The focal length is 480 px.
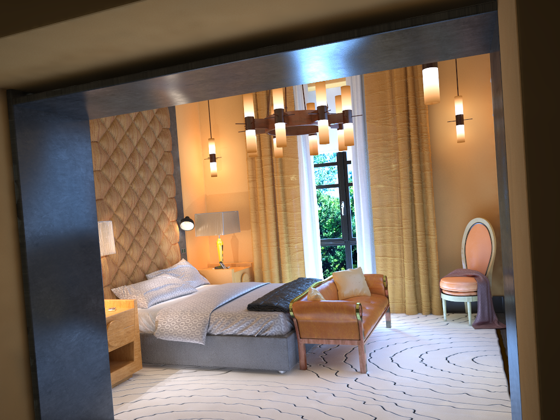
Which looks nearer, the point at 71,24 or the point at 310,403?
the point at 71,24

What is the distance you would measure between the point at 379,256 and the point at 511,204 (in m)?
4.42

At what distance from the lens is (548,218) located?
4.21 ft

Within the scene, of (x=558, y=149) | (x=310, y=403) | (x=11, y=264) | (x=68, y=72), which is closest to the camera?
(x=558, y=149)

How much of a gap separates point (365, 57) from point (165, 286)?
3.69 m

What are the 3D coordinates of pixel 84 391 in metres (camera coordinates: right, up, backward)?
(-1.22, -1.07, -3.03)

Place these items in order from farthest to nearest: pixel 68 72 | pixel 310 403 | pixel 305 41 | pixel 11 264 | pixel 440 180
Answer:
pixel 440 180
pixel 310 403
pixel 11 264
pixel 68 72
pixel 305 41

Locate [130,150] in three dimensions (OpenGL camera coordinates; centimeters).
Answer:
(-166, 78, -541)

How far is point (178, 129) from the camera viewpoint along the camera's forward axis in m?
6.52

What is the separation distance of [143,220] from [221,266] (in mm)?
1320

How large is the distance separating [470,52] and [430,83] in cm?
49

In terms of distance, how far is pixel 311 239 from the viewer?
6458 mm

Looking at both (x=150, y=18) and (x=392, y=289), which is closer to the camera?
(x=150, y=18)

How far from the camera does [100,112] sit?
300 cm

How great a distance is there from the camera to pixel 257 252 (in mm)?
6654

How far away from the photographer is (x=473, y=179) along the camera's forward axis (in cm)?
580

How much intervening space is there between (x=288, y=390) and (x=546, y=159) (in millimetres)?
2988

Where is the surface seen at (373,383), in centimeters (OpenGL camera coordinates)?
(74, -128, -381)

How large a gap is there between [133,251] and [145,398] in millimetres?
1928

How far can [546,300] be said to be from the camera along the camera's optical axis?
129cm

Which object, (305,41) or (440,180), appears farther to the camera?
(440,180)

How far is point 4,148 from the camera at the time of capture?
8.68 ft

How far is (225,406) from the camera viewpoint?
3.57 metres
